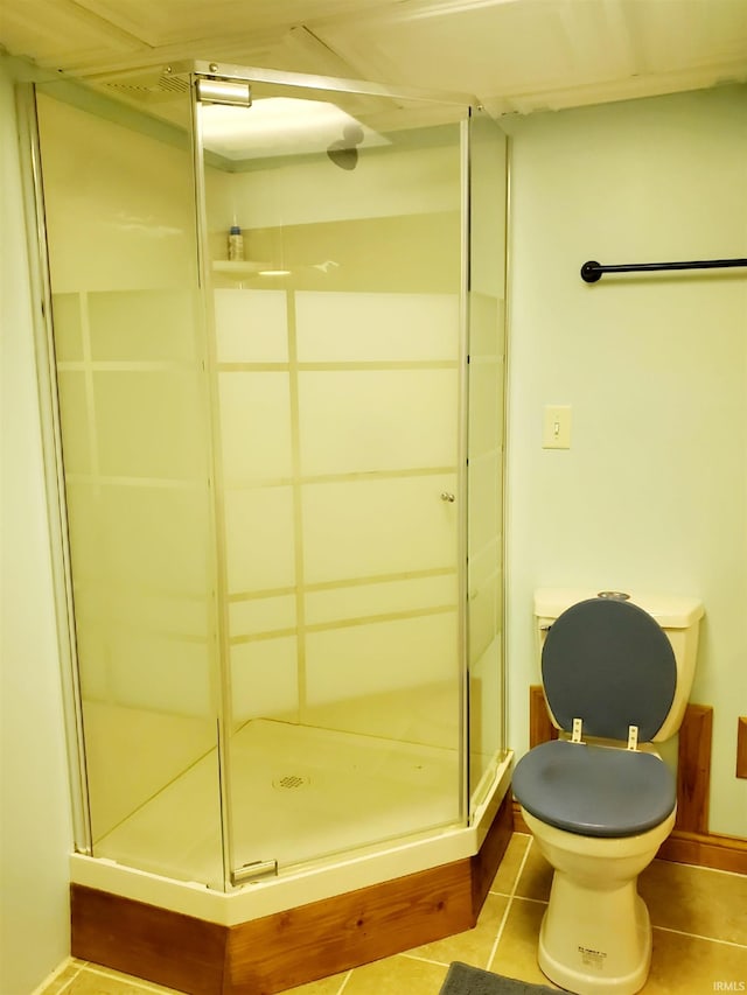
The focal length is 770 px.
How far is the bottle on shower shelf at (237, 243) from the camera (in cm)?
197.0
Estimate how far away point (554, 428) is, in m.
2.215
